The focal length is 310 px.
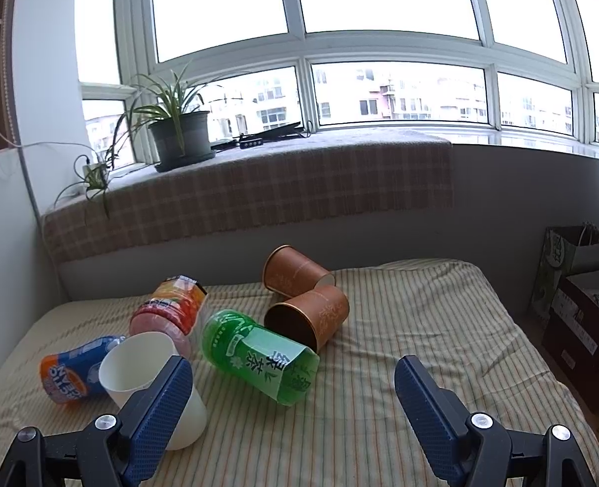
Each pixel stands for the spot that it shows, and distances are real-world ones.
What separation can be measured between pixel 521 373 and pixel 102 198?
30.31 inches

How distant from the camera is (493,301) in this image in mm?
363

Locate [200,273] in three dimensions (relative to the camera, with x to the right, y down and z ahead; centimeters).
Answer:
(-20.5, 5.9, 61.4)

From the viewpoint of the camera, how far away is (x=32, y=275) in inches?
20.88

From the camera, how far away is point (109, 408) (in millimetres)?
270

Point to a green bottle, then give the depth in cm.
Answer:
(260,357), 26.2 cm

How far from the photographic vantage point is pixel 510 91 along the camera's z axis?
44.68 inches

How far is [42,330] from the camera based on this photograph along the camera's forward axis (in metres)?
0.437

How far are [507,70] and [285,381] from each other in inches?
65.72

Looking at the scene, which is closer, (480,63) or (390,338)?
(390,338)

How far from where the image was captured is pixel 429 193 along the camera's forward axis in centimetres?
55.1

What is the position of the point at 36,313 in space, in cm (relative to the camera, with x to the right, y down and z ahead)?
(-64.0, 14.7, 52.4)

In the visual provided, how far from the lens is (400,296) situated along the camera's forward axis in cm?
39.8

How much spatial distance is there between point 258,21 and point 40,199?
1.077m

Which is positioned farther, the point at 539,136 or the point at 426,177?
the point at 539,136

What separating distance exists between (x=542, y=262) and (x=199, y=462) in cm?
82.6

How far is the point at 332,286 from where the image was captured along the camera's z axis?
0.365 metres

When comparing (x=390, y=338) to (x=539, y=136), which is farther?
(x=539, y=136)
